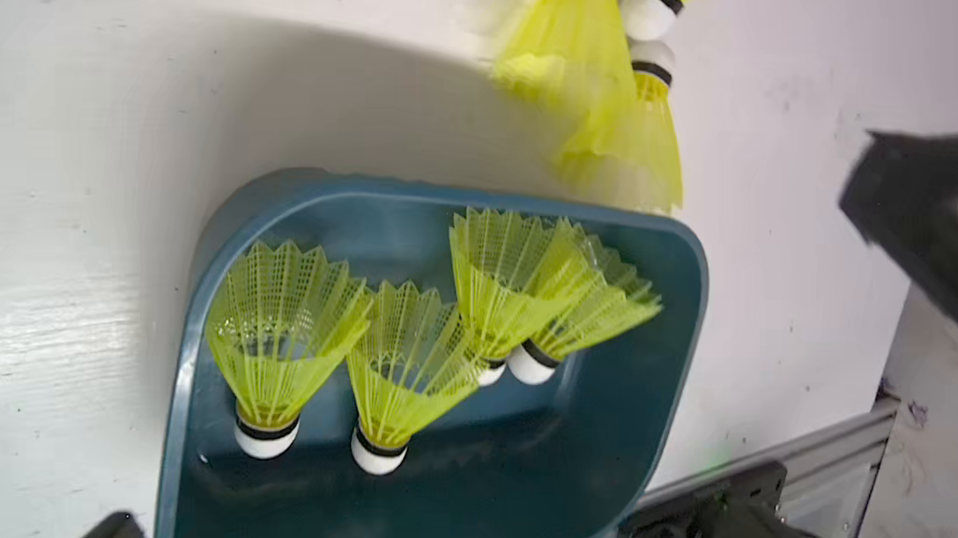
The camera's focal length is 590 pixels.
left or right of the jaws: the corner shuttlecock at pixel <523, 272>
right
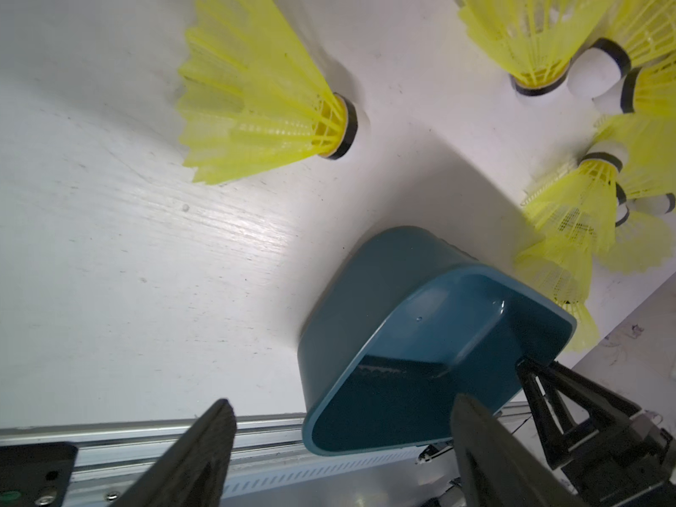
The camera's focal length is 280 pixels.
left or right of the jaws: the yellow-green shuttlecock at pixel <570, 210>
right
